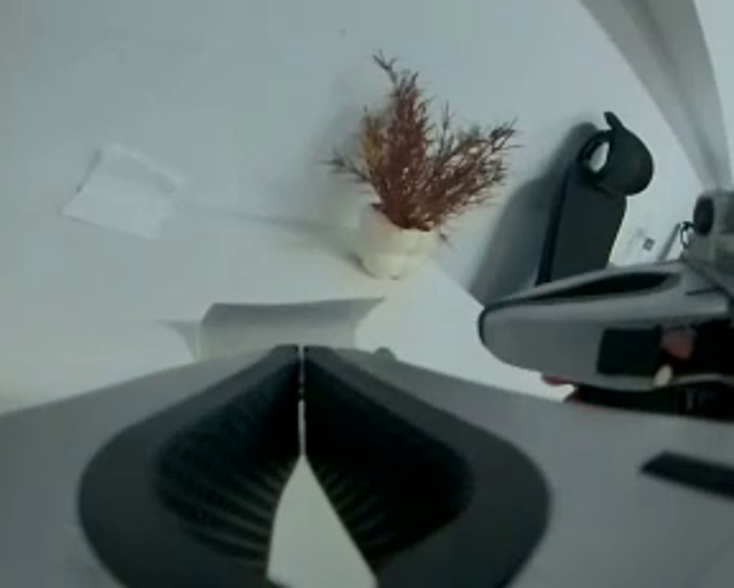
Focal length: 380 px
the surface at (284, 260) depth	46.1 cm
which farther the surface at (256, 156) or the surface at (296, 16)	The surface at (256, 156)
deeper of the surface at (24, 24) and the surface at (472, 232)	The surface at (472, 232)
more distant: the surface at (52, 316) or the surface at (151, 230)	The surface at (151, 230)
